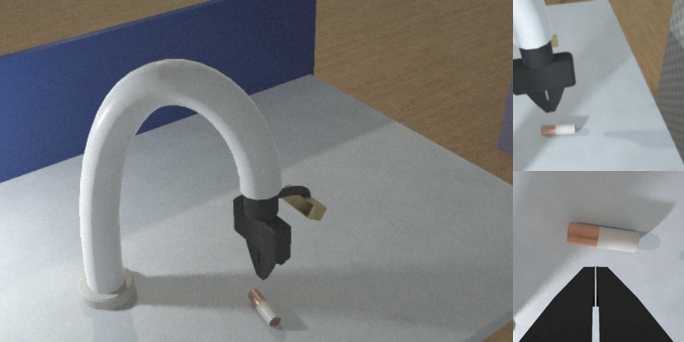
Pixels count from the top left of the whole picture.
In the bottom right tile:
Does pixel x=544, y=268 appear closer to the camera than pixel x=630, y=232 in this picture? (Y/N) N
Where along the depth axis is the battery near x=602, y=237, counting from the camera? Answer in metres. ~0.156 metres
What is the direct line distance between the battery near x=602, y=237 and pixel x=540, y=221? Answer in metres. ~0.068 metres
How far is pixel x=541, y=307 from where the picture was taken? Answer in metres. ~0.239 metres
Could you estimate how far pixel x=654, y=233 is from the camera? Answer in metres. ~0.176 metres
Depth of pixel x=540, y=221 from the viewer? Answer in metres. ~0.167 metres
